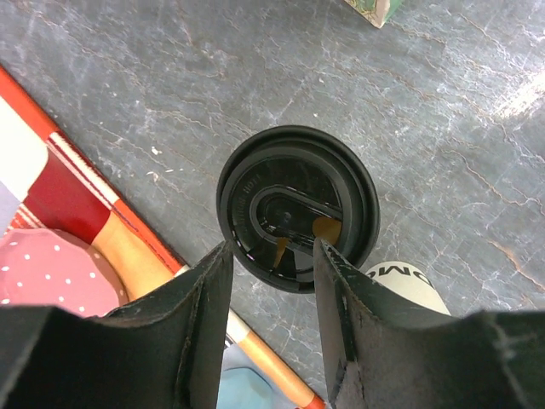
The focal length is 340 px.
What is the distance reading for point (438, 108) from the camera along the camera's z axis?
0.244m

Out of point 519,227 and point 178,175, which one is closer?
point 519,227

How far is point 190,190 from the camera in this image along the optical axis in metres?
0.317

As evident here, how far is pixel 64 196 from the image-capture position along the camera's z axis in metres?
0.357

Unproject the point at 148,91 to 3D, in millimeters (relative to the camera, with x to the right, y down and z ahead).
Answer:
(-117, -104, 303)

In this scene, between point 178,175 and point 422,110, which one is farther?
point 178,175

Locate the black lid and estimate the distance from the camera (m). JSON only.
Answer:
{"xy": [298, 200], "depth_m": 0.161}

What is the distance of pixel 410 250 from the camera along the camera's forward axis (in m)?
0.277

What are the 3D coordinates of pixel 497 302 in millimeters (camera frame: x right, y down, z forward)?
(180, 79, 269)

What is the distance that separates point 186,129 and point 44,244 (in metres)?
0.223

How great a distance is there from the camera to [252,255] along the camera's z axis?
0.180 meters

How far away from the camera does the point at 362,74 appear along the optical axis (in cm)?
25.2

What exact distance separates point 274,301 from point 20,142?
318 millimetres

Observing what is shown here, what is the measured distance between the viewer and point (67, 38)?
0.310 meters

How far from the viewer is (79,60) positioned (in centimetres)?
31.3

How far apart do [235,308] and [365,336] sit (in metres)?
0.294

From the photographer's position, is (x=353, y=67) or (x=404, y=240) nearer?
(x=353, y=67)

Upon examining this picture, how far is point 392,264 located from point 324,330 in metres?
0.176
